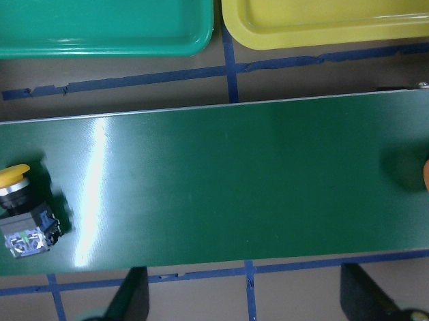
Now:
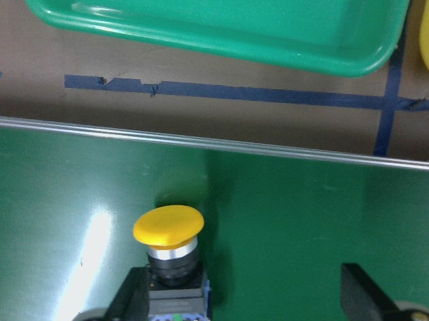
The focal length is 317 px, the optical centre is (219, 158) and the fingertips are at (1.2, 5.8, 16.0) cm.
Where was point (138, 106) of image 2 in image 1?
[53, 104]
